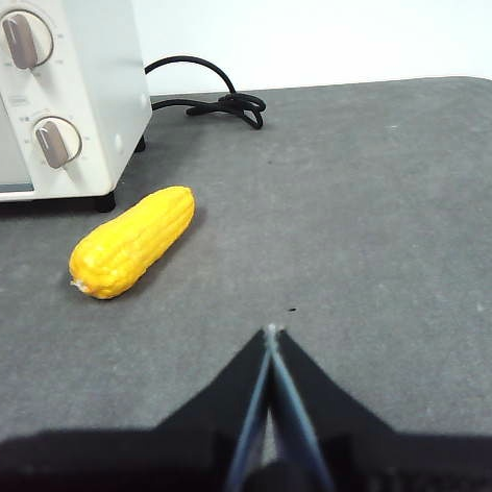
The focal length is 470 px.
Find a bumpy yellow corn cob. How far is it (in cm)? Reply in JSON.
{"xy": [132, 240], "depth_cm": 32.8}
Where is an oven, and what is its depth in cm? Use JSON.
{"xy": [38, 94], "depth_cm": 35.0}
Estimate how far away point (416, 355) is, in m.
0.277
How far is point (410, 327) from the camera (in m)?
0.297
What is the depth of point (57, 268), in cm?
36.2
